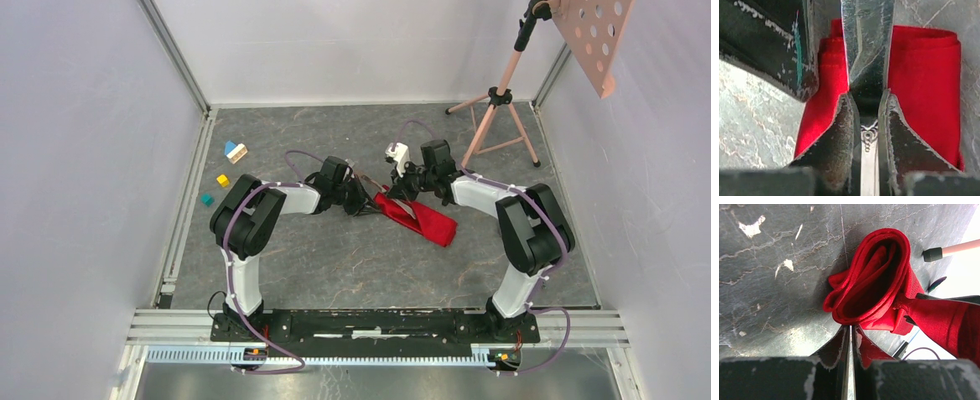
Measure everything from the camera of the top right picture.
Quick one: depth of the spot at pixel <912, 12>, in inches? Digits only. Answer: 7.9
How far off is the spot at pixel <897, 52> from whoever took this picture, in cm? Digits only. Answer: 16.1
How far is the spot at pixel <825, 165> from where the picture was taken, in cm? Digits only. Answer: 8.2
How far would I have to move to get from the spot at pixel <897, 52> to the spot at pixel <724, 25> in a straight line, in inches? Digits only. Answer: 2.9
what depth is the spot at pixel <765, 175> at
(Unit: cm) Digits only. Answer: 3.6
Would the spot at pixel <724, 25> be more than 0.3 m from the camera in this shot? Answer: No.
